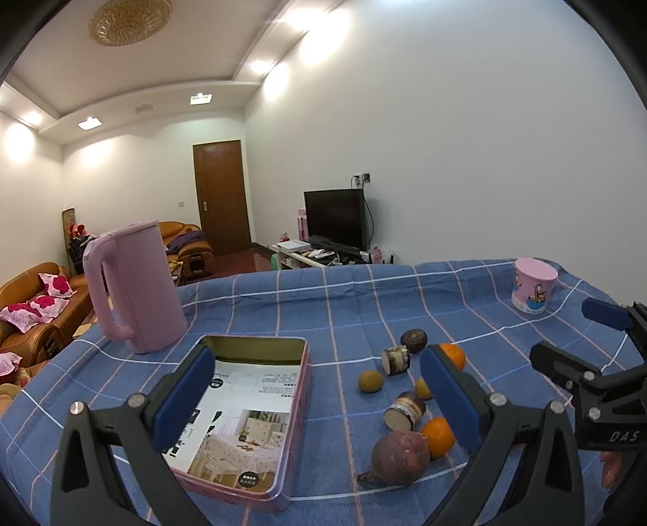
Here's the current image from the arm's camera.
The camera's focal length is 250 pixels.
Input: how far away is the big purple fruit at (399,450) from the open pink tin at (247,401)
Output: About 0.181 metres.
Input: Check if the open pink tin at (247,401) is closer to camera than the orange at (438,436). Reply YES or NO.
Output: NO.
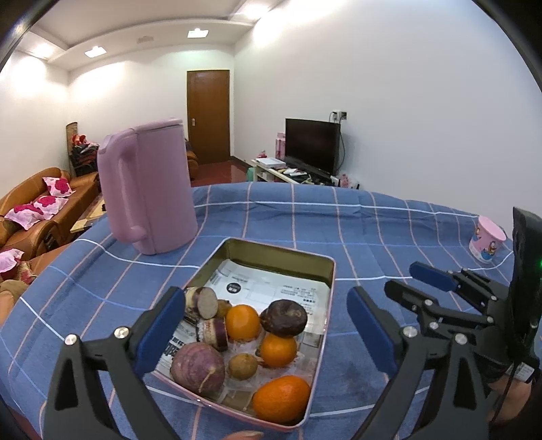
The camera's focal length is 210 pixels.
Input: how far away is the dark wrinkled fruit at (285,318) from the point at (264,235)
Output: About 0.216 metres.
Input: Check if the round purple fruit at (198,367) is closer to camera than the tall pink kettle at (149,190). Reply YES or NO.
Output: YES.
